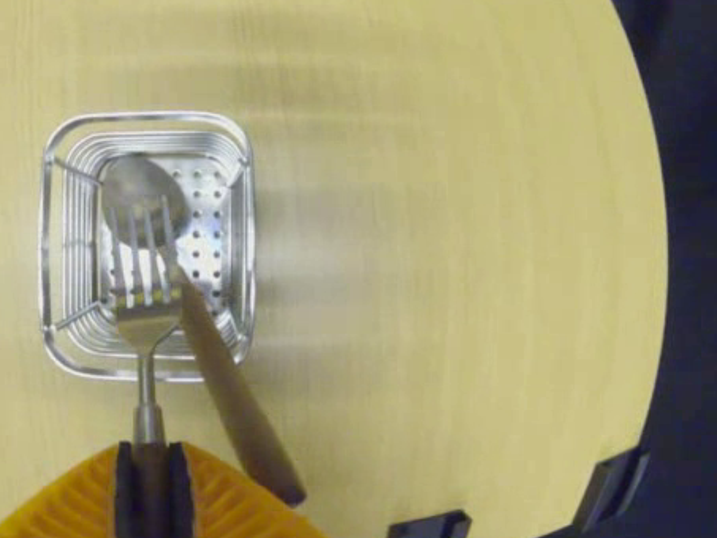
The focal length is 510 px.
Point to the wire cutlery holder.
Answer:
(65,282)

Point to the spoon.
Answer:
(198, 323)

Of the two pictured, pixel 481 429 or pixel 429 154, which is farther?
pixel 481 429

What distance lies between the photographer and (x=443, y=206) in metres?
0.318

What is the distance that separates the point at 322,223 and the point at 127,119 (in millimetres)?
130

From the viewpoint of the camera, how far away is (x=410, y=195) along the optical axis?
0.310 meters

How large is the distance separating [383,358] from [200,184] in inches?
6.35

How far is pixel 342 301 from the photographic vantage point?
30.0cm

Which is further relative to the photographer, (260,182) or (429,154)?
(429,154)

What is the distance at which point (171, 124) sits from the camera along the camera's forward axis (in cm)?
25.9

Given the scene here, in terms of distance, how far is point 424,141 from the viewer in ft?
1.021

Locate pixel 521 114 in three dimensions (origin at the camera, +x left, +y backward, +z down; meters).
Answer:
(-0.125, -0.335, -0.116)

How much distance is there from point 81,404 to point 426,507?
0.254 meters

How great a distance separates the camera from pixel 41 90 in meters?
0.234

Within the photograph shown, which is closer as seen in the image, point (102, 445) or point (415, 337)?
point (102, 445)

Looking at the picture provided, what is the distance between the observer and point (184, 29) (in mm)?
258

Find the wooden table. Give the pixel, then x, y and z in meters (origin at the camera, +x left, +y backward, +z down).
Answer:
(431, 282), at (-0.047, -0.319, 0.010)

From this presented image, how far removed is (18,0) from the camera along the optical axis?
221 mm

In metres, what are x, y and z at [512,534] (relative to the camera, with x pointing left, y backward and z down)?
(-0.162, -0.370, 0.255)
